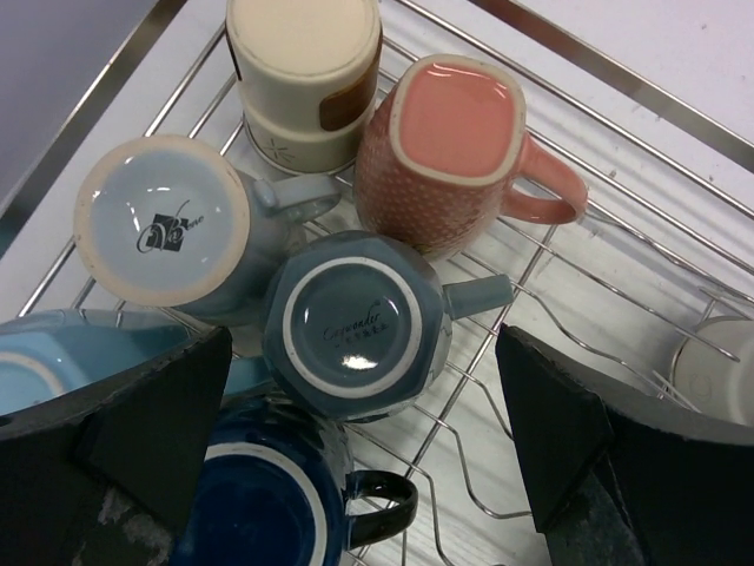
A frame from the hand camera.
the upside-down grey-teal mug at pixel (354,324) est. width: 70 mm
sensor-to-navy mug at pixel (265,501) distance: 172 mm
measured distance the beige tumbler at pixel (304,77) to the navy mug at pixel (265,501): 169 mm
